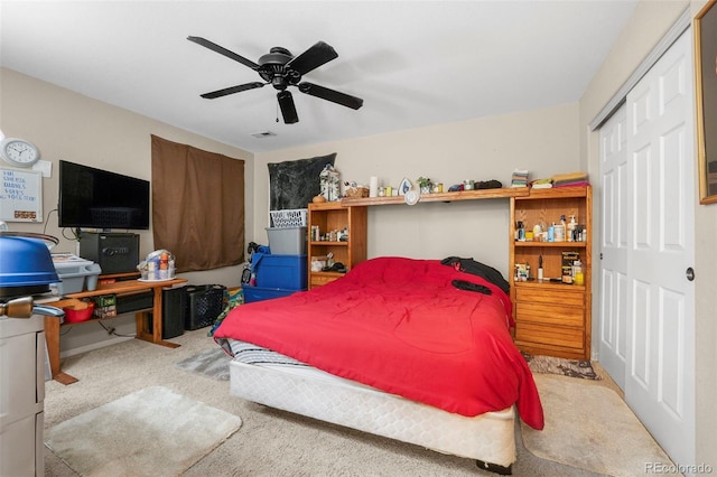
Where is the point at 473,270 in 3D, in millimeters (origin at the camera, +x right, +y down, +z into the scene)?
(1179, 328, 3012)

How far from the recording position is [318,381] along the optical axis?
1636 mm

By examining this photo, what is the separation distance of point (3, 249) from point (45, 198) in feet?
7.68

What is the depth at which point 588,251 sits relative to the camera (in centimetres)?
268

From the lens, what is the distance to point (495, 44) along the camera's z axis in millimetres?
2164

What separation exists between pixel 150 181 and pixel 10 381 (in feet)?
9.89

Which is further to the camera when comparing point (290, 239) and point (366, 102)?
point (290, 239)

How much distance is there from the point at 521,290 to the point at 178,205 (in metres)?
4.08

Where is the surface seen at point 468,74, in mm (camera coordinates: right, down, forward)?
(967, -1438, 2570)

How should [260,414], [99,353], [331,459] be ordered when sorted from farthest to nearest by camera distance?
[99,353], [260,414], [331,459]

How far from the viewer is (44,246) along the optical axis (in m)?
1.15

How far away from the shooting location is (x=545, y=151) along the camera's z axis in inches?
127

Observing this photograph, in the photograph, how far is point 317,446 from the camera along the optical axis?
1.60 metres

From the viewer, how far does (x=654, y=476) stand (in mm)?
1386

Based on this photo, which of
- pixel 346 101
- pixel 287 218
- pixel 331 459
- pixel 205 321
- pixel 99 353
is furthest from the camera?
pixel 287 218

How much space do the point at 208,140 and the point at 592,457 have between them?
194 inches

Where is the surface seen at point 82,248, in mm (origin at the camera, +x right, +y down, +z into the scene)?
(-2697, 93, 2865)

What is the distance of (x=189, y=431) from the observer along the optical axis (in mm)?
1709

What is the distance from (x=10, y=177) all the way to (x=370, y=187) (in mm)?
3386

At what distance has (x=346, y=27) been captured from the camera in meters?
1.98

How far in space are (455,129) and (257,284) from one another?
10.9 feet

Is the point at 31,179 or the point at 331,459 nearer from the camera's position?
the point at 331,459

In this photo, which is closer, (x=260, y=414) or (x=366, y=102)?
(x=260, y=414)
